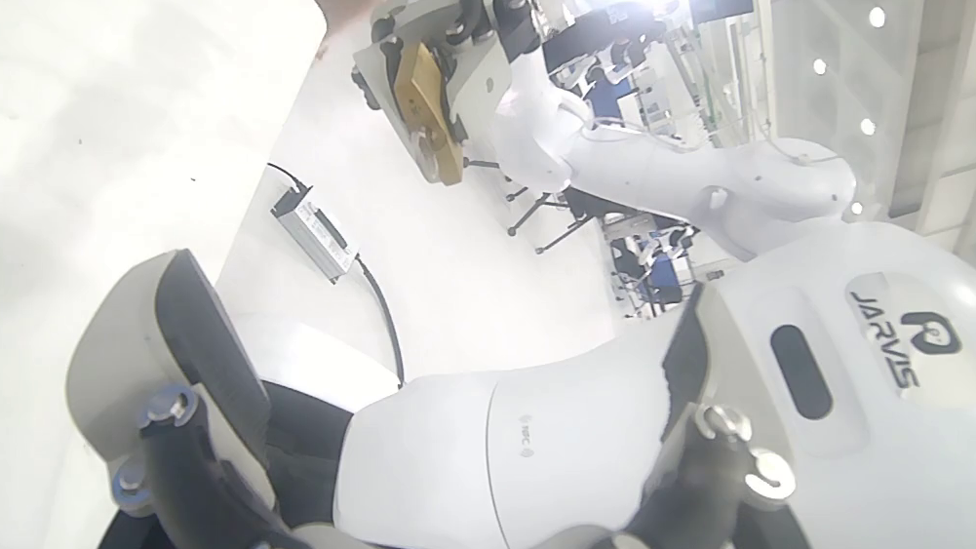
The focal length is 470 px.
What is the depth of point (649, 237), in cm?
503.1
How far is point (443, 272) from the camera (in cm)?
206.6
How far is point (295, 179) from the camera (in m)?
1.341
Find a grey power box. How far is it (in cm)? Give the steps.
Pixel: (304, 221)
Edges: (284, 194), (349, 267)
Apparent size = √((349 − 284)² + (267 − 194)²) = 98 px
Real size ≈ 27.6 cm
Depth = focal length × real size / apparent size = 470 × 27.6 / 98 = 132.4 cm
